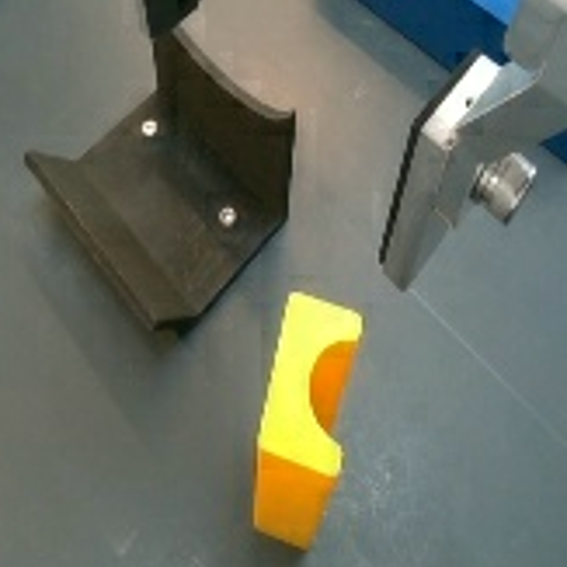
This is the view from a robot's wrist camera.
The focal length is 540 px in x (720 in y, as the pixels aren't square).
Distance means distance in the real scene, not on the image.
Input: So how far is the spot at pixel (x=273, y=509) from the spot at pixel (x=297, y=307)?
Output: 2.9 in.
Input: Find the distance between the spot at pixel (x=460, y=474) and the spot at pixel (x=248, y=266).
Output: 5.7 in.
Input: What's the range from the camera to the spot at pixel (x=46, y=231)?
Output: 13.1 in.
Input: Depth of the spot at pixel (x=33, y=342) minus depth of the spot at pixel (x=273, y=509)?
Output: 2.5 in.
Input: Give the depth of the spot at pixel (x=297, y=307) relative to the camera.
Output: 8.2 in.
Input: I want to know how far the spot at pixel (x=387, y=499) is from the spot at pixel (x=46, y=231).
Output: 9.1 in.
